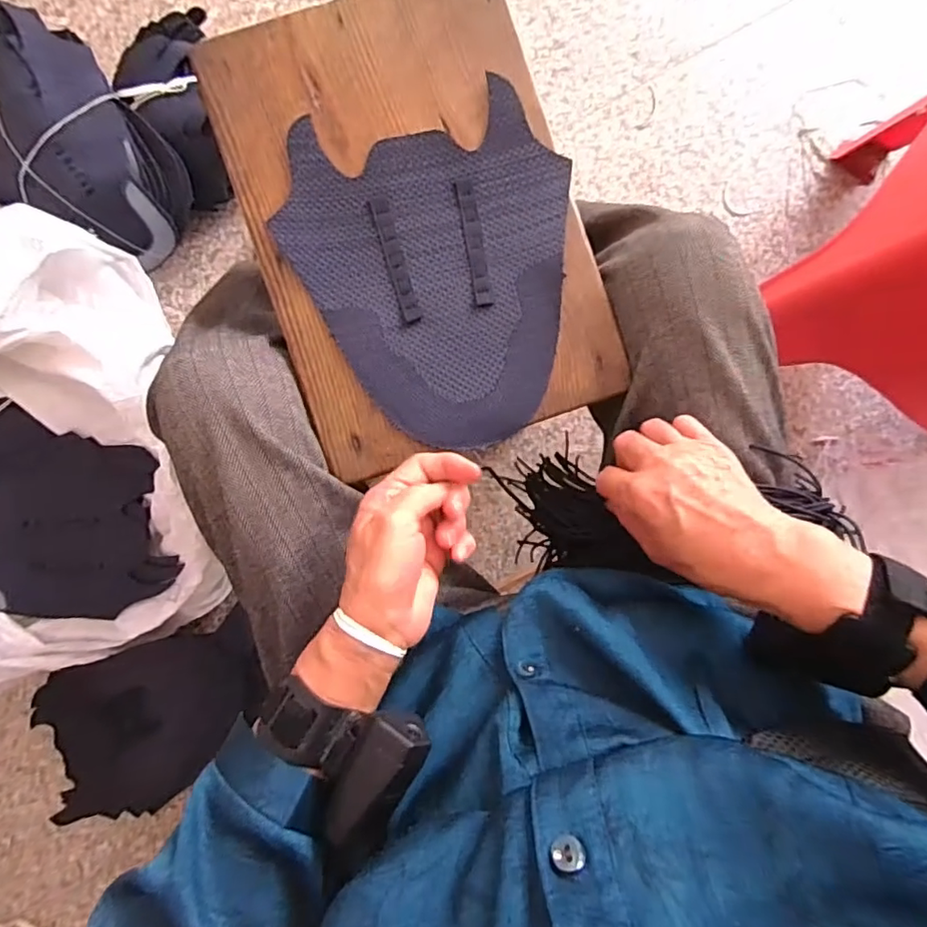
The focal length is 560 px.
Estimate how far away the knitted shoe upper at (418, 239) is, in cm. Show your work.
Opposite edges: (489, 72), (486, 445)
Physical size ≈ 27.0 cm
Size in pixels = √((489 − 486)² + (445 − 72)²) = 373 px
Depth = focal length × physical size / size in pixels = 560 × 27.0 / 373 = 40.5 cm
